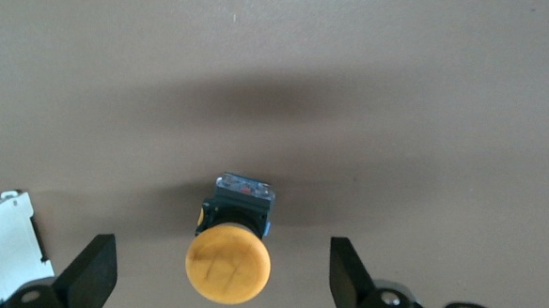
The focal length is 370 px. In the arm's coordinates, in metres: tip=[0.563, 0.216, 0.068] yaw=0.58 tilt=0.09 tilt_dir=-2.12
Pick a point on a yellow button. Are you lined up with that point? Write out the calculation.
Yellow button: at (227, 263)
Spot straight below the gripper: (226, 246)
Offset right in the picture ≈ 0.001 m
Offset up in the picture ≈ -0.008 m
Picture right, in the arm's axes = (cos(yaw), sin(yaw)) = (cos(0.58), sin(0.58)) = (0.836, 0.548)
Picture up, in the arm's axes = (-sin(yaw), cos(yaw)) = (-0.548, 0.836)
Move = offset right × picture right + offset up × picture up = 0.001 × (0.836, 0.548) + (-0.008) × (-0.548, 0.836) = (0.005, -0.006) m
Goal = tip + move = (0.563, 0.216) + (0.005, -0.006) = (0.568, 0.210) m
Length of the move = √(0.005² + (-0.006)²) = 0.008 m
Lined up (within 0.02 m)? 0.008 < 0.02, so yes
